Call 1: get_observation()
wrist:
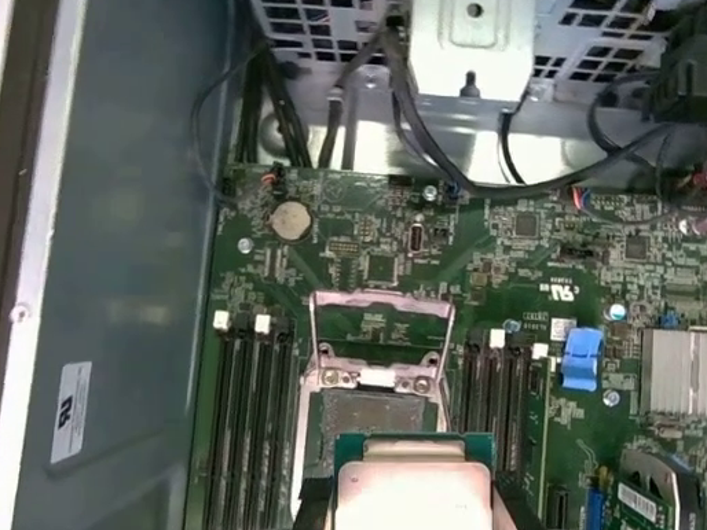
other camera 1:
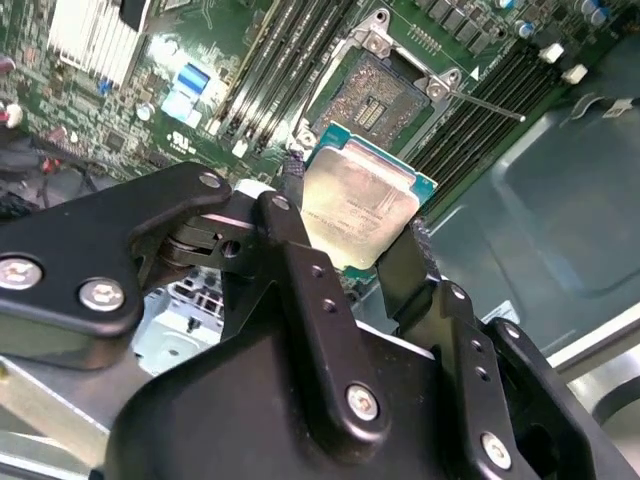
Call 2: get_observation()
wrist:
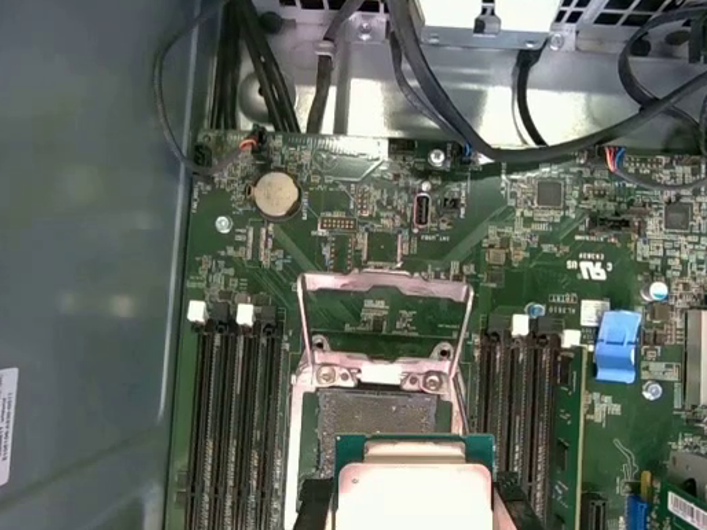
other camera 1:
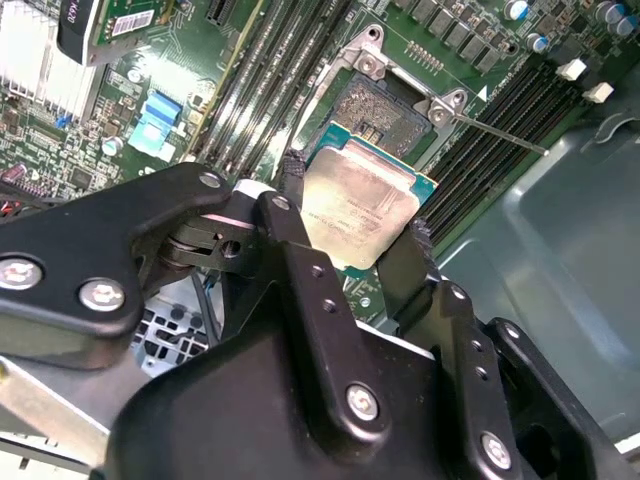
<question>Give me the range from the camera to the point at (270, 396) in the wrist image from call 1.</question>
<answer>approximately 27.8 cm</answer>
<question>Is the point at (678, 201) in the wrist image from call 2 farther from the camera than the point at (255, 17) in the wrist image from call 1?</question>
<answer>no</answer>
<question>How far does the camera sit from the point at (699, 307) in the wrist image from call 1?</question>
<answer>approximately 27.2 cm</answer>
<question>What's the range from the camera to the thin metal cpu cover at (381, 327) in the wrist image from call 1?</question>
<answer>approximately 28.1 cm</answer>
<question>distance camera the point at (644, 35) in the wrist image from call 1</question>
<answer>approximately 24.5 cm</answer>
